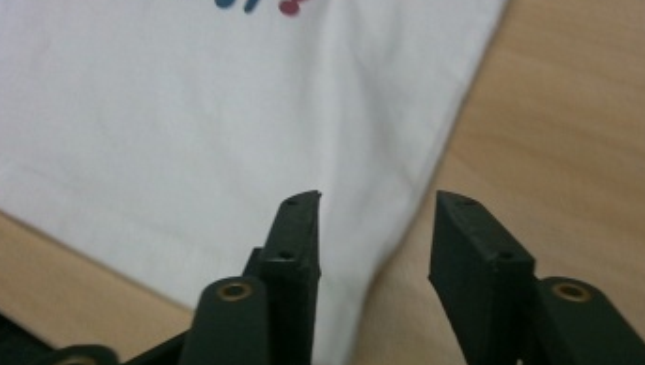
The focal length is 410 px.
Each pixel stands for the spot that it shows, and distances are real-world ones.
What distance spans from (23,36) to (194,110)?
10.9 centimetres

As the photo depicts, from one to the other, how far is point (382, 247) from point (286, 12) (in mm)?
126

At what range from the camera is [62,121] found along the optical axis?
18.6 centimetres

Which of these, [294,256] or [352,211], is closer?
[294,256]

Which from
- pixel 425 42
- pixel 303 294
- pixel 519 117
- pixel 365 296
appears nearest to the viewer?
pixel 303 294

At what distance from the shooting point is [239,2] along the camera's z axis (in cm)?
20.8

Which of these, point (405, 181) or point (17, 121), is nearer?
point (405, 181)

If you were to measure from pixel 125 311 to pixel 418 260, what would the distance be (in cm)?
10.4

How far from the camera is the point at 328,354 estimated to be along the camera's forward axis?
5.17 inches

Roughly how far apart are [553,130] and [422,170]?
0.179 feet

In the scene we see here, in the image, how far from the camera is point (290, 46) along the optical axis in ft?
0.63

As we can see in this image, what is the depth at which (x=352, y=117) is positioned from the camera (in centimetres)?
17.0

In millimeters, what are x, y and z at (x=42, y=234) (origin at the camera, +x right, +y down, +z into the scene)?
(-108, 20, 162)

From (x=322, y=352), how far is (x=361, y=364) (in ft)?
0.04

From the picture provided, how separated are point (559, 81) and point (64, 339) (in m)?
0.21

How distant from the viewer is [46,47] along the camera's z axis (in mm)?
209

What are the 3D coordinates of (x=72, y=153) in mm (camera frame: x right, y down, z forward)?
(-106, -12, 177)

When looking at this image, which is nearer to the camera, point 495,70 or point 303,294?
point 303,294

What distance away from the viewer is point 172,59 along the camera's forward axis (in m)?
0.20

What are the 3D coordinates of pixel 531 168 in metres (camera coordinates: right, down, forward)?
(0.079, -0.005, 0.150)

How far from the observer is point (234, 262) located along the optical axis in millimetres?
148

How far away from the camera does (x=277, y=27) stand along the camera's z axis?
19.8 cm

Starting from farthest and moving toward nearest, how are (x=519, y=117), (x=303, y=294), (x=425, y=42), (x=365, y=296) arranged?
1. (x=425, y=42)
2. (x=519, y=117)
3. (x=365, y=296)
4. (x=303, y=294)
